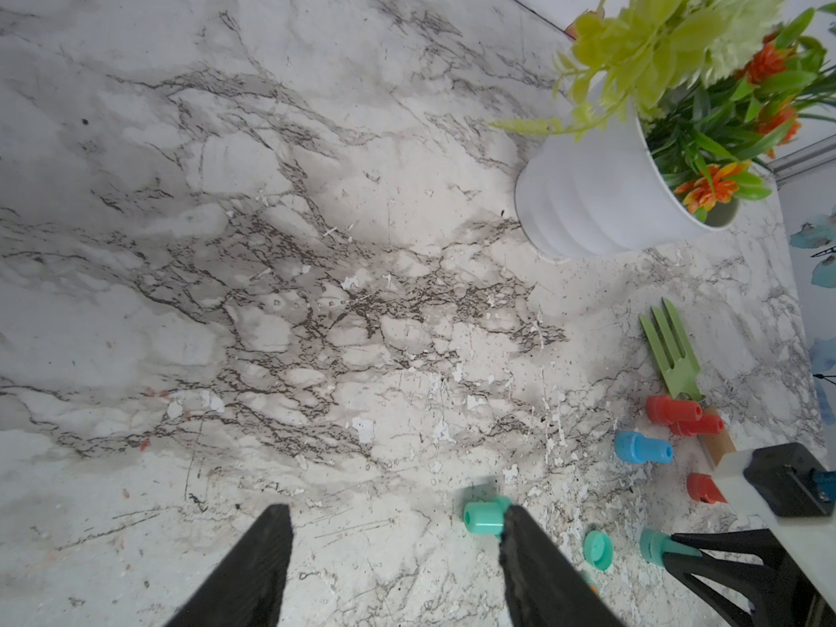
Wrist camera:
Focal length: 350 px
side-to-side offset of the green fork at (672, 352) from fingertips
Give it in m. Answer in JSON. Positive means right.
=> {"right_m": 0.302}
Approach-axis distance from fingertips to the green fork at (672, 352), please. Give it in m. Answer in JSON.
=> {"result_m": 0.260}
